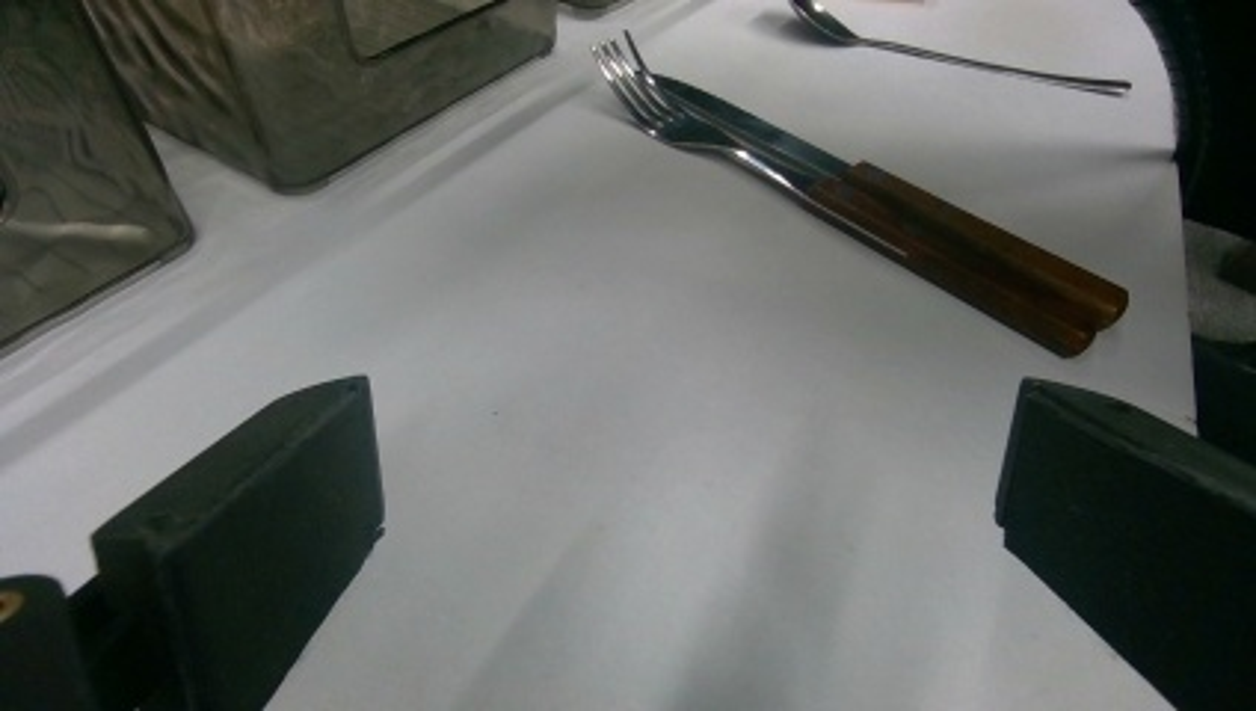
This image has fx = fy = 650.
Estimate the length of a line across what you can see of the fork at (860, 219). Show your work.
Actual span ≈ 21.6 cm
Edge pixels: (596, 59), (1077, 351)
Apparent span = √((1077 − 596)² + (351 − 59)²) = 563 px
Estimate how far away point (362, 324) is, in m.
0.177
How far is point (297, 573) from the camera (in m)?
0.070
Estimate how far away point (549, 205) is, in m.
0.219
